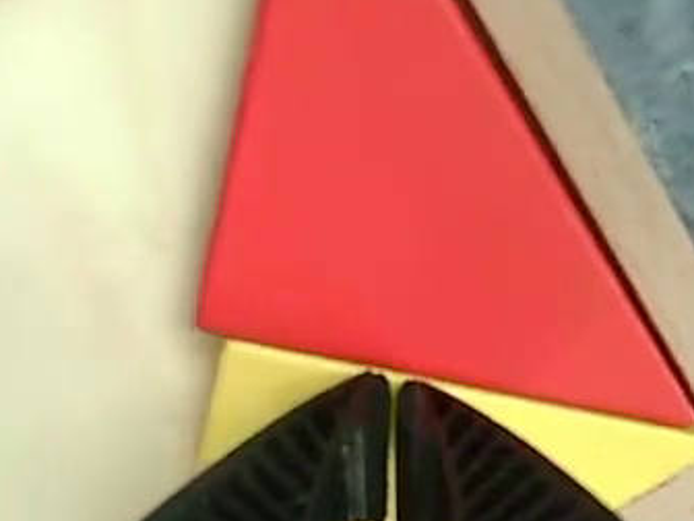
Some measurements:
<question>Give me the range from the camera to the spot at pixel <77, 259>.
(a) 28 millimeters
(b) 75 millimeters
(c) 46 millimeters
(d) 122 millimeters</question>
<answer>d</answer>
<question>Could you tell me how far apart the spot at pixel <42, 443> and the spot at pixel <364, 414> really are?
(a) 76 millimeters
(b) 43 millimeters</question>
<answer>b</answer>
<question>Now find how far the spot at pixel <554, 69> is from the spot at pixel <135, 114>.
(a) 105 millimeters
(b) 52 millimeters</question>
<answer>b</answer>
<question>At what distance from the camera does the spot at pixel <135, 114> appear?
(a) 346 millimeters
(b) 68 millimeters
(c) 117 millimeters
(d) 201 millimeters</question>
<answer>c</answer>
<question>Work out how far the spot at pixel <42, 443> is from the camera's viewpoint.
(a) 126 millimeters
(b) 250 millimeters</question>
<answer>a</answer>
